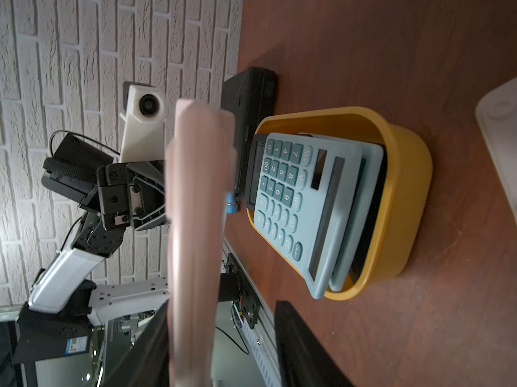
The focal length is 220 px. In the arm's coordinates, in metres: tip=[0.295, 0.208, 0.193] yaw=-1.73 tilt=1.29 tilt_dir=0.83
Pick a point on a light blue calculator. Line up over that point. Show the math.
Light blue calculator: pixel (310, 168)
Spot straight below the gripper: (479, 278)
Error right in the image ≈ -0.066 m
Error up in the image ≈ 0.079 m
Image right, in the arm's axes = (cos(yaw), sin(yaw)) = (cos(-1.73), sin(-1.73)) = (-0.159, -0.987)
Image up, in the arm's axes = (-sin(yaw), cos(yaw)) = (0.987, -0.159)
Move = error right × image right + error up × image up = -0.066 × (-0.159, -0.987) + 0.079 × (0.987, -0.159) = (0.088, 0.053) m
Goal = tip + move = (0.295, 0.208) + (0.088, 0.053) = (0.383, 0.261) m
Distance to move = √(0.088² + 0.053²) = 0.103 m
Lined up before the move (within 0.02 m)? 0.103 ≥ 0.02, so no
